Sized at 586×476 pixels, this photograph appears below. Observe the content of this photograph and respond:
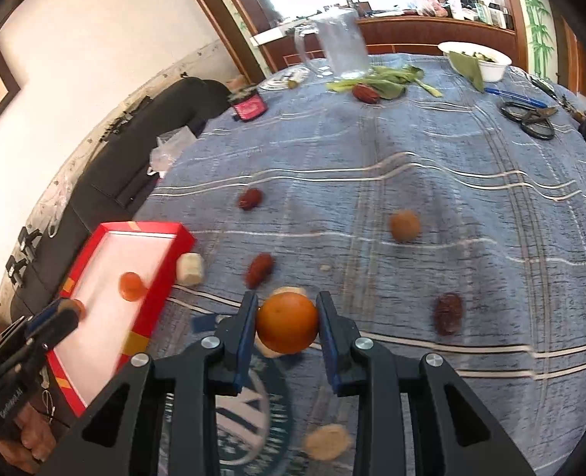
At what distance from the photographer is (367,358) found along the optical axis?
70 mm

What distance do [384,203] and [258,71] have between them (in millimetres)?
1519

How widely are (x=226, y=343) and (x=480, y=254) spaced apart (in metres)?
0.155

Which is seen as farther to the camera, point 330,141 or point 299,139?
point 299,139

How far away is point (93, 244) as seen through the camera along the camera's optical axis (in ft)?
1.046

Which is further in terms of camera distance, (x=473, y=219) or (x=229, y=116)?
(x=229, y=116)

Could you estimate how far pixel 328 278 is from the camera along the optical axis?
0.548ft

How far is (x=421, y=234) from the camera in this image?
0.159 metres

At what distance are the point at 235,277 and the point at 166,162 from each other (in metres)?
0.699

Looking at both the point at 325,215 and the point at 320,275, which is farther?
the point at 325,215

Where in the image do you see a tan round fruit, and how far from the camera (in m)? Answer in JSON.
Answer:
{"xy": [404, 225], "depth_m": 0.152}

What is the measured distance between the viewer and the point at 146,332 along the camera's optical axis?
0.186 metres

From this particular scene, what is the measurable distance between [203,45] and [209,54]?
0.084 meters

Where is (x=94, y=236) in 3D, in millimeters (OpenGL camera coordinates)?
(-362, 4, -320)

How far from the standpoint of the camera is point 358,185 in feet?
0.693

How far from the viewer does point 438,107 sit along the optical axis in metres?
0.240

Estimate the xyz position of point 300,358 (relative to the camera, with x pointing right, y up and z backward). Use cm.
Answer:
(0.6, -7.9, -14.1)

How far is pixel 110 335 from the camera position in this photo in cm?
20.2
